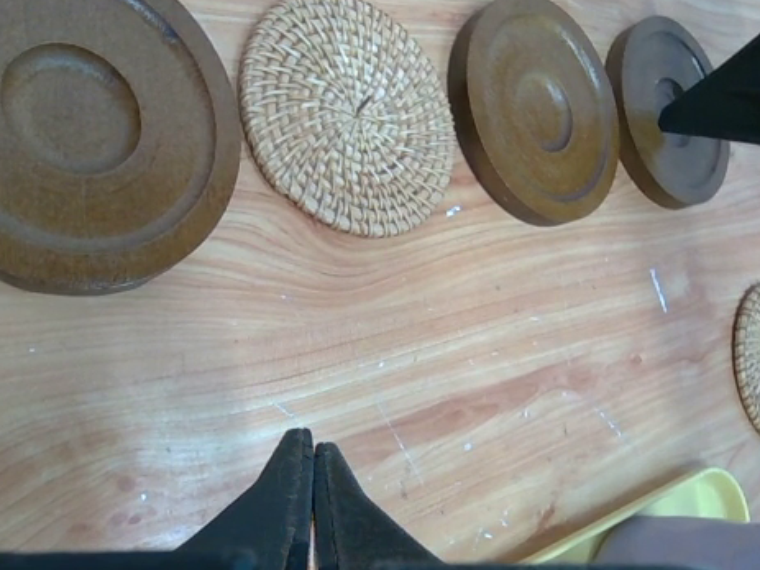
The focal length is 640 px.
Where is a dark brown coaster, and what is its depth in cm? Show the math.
Pixel: (657, 61)
Opposite edges: (647, 19), (685, 206)
Size in the image = sqrt((685 - 647)^2 + (206 - 19)^2) = 191 px
True size ≈ 10.7 cm
Distance = focal length * true size / size in the image = 640 * 10.7 / 191 = 35.9 cm
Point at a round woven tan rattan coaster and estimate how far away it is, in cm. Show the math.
Pixel: (343, 102)
Opposite edges: (250, 39), (443, 189)
Size in the image = sqrt((443 - 250)^2 + (189 - 39)^2) = 244 px
True size ≈ 9.6 cm
Distance = focal length * true size / size in the image = 640 * 9.6 / 244 = 25.2 cm
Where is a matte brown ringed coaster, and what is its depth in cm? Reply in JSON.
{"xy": [48, 112], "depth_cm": 19.0}
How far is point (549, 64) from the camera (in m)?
0.31
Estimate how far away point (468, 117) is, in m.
0.28
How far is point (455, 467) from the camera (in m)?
0.27
